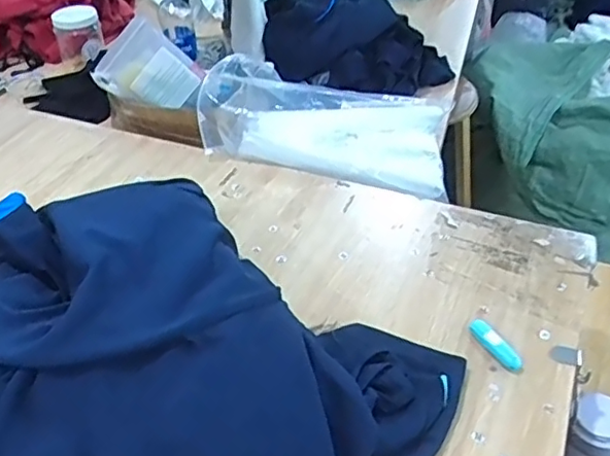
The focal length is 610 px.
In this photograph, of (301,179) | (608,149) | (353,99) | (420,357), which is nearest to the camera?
(420,357)

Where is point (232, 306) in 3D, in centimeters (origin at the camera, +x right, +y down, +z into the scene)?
(-6.7, 7.2, 55.9)

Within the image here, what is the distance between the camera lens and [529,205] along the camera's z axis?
161.0cm

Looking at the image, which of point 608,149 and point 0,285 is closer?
point 0,285

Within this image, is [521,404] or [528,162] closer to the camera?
[521,404]

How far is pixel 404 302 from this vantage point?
70.5 cm

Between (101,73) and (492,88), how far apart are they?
1.09 m

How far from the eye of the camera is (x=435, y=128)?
1.02 meters

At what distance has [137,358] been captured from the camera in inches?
19.58

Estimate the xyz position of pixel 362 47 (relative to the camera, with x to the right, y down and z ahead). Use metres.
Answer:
(0.101, -0.321, 1.102)

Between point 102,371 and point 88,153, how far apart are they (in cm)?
55.7

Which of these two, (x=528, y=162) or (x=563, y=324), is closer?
(x=563, y=324)

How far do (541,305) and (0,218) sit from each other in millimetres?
582

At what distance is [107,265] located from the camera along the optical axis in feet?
1.81

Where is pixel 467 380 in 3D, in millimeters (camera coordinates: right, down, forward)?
(165, 156, 639)

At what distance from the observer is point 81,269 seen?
1.776 feet

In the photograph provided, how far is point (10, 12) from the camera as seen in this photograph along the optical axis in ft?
4.12

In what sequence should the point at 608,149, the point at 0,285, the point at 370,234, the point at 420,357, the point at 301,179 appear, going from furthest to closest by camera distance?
the point at 608,149 > the point at 301,179 > the point at 370,234 > the point at 420,357 > the point at 0,285

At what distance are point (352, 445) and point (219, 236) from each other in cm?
26.9

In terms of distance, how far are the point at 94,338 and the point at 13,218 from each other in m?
0.18

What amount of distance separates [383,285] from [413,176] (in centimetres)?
28.4

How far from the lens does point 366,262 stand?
0.76m

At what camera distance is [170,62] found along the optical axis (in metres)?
0.95
